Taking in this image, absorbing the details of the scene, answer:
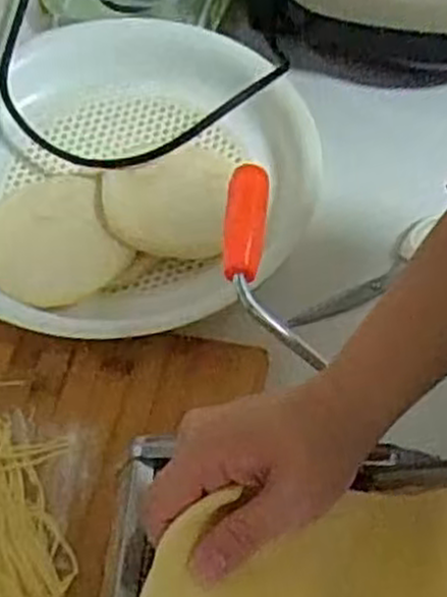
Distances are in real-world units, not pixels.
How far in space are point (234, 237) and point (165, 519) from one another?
17.8 centimetres

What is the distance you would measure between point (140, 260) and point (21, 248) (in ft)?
0.278

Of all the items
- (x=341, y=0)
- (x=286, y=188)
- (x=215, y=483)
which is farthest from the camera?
(x=341, y=0)

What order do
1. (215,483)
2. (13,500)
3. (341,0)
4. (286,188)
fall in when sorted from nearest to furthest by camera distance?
1. (215,483)
2. (13,500)
3. (286,188)
4. (341,0)

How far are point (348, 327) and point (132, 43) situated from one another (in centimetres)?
31.2

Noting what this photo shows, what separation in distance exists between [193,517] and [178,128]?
43.9 centimetres

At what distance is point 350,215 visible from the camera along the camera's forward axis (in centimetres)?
62.3

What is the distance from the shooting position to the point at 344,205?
24.70 inches

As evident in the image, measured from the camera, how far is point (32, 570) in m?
0.494

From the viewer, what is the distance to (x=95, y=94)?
70.7 centimetres

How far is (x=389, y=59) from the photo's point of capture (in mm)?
682

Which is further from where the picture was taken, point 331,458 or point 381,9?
point 381,9

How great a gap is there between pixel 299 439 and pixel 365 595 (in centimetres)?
8.6

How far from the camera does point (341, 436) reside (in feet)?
1.173

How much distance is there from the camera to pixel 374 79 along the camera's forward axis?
2.329ft

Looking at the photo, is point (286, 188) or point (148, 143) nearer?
point (286, 188)

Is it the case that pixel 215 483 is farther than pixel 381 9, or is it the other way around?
pixel 381 9

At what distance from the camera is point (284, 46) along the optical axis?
74.6cm

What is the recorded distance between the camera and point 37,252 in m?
0.612

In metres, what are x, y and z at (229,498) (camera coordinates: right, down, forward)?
(0.003, 0.087, 0.340)

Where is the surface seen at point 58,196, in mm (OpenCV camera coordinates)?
(-125, -77, 645)

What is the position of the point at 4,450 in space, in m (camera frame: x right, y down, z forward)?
(-0.145, 0.103, 0.544)

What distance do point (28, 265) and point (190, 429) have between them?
29.4 cm
